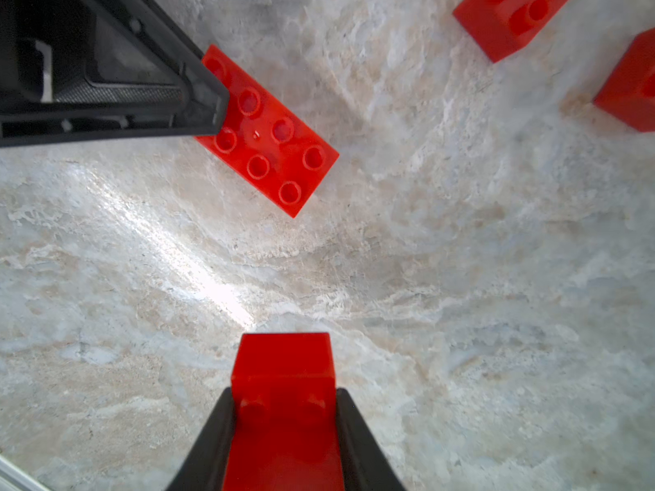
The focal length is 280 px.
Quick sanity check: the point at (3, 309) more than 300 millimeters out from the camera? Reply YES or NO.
NO.

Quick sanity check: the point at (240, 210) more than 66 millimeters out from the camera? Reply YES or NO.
YES.

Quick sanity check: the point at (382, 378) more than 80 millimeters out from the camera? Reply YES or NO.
YES.

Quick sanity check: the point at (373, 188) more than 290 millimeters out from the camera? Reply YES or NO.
NO.

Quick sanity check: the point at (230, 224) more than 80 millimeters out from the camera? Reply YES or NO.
YES.

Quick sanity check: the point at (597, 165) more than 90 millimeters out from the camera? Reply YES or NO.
YES.

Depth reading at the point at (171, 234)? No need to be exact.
152 millimeters from the camera.

